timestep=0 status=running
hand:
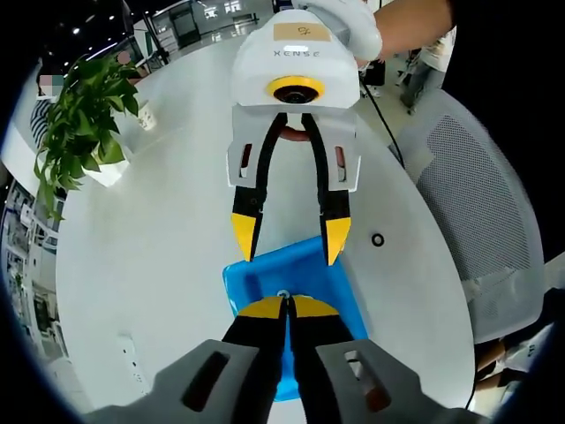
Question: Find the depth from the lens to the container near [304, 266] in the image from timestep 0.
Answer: 9.0 inches

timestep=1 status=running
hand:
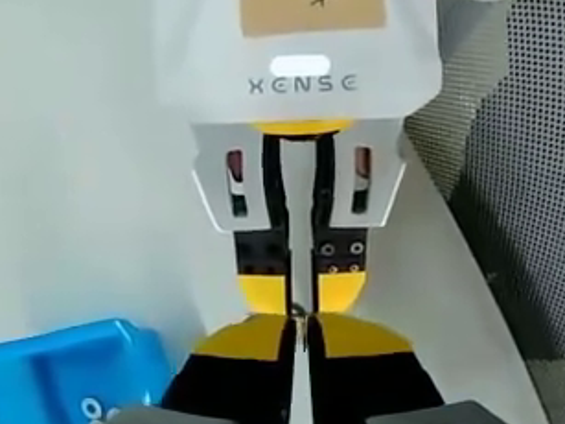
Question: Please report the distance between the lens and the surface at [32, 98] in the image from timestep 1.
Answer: 11.0 inches

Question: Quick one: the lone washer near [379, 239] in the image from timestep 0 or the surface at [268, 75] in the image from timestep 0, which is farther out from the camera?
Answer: the lone washer near [379, 239] in the image from timestep 0

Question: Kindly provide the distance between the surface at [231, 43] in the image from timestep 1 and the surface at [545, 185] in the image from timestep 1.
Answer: 8.8 inches

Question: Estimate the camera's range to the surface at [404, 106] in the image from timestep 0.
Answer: 56.6 inches

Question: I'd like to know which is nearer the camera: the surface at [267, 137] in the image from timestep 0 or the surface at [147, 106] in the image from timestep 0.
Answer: the surface at [267, 137] in the image from timestep 0

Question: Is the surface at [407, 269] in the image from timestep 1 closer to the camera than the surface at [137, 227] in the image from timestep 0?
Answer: yes

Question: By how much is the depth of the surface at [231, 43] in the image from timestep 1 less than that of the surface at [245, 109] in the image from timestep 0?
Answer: 2.5 inches

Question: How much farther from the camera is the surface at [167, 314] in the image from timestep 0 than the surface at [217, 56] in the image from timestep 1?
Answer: 5.8 inches

